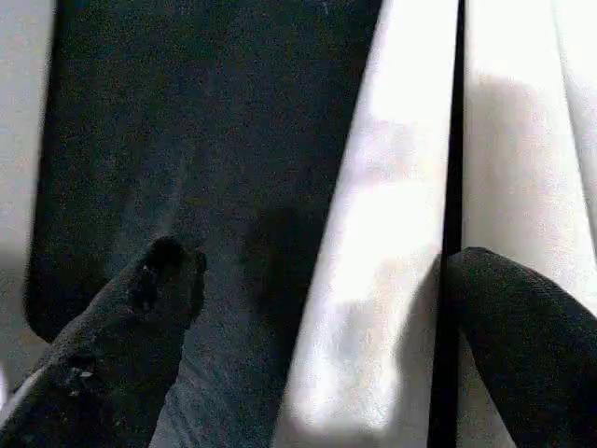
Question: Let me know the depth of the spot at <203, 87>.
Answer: 18.9 centimeters.

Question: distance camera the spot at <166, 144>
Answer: 17.7 centimeters.

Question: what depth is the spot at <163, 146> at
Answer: 17.6 centimeters.

